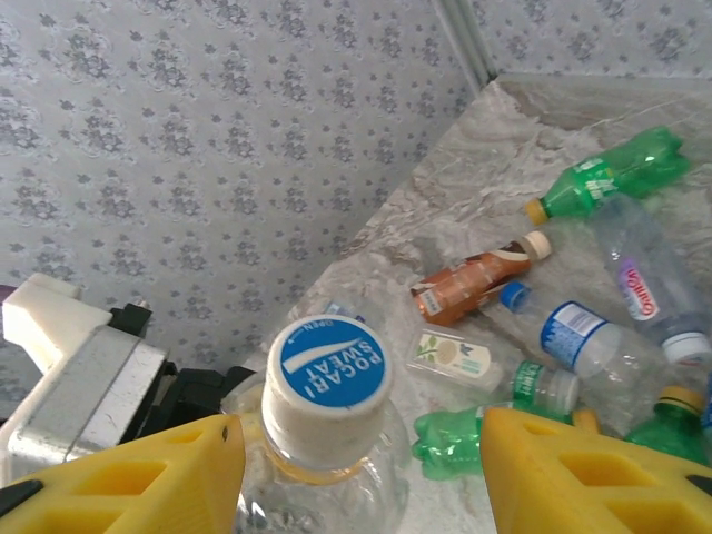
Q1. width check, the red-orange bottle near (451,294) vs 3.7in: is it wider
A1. No.

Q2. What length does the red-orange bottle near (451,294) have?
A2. Estimated 6.4in.

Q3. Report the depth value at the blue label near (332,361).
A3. Maybe 3.9in.

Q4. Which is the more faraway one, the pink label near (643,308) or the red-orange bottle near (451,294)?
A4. The red-orange bottle, I'd say.

